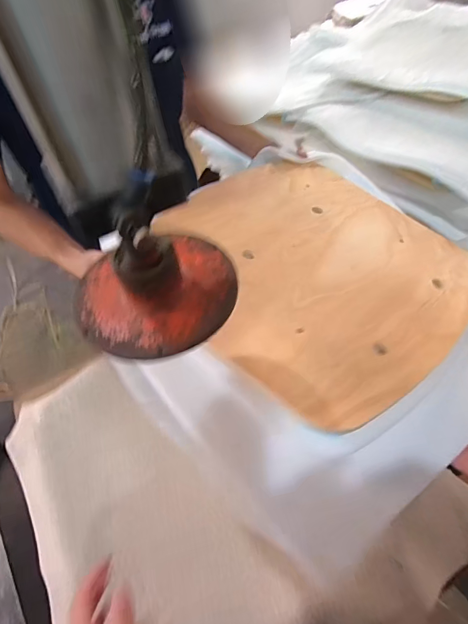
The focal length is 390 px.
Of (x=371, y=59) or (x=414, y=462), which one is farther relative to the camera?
(x=371, y=59)

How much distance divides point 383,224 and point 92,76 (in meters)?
0.567

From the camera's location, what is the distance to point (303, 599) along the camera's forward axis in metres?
0.504

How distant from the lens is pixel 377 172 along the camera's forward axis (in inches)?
38.93

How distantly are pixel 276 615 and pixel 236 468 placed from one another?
0.744 feet

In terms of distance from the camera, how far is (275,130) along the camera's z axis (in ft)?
3.785

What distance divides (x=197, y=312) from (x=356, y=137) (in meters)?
0.954

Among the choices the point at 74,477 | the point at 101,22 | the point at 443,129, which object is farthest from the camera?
the point at 443,129

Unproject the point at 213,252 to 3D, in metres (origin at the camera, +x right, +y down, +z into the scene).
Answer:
(-0.020, -0.056, 0.369)

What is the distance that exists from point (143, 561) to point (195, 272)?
1.516 feet

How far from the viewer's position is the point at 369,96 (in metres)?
1.219

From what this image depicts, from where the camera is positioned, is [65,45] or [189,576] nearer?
[65,45]

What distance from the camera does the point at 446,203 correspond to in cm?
89.8

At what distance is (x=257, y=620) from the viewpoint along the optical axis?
1.656 feet

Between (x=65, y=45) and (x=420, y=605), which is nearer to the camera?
(x=65, y=45)

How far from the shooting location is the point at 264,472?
1.468 feet

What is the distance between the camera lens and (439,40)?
1.361m

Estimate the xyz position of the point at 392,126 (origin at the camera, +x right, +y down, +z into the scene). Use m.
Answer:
(0.431, -0.508, 1.068)

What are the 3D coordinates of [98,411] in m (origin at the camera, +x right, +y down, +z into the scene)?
(-0.247, 0.181, 0.715)

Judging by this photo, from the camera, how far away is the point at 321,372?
45.2 centimetres

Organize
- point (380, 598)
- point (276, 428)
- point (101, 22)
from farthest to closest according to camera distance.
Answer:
point (380, 598), point (276, 428), point (101, 22)

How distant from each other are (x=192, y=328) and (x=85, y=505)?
0.469 m

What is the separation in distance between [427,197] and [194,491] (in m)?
0.817
